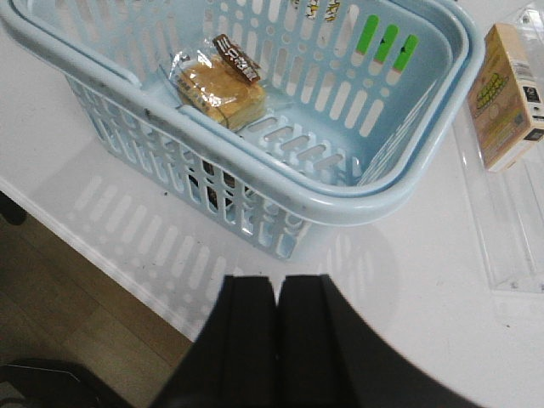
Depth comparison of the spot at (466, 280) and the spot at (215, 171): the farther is the spot at (466, 280).
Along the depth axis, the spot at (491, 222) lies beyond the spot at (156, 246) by sixty-one millimetres.
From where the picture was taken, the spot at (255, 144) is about four hundred sixty-two millimetres away.
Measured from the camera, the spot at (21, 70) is four hundred eighty-one millimetres away.
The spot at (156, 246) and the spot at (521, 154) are three hundred ninety-four millimetres apart.
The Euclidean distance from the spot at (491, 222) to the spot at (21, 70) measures five hundred fifty-one millimetres.
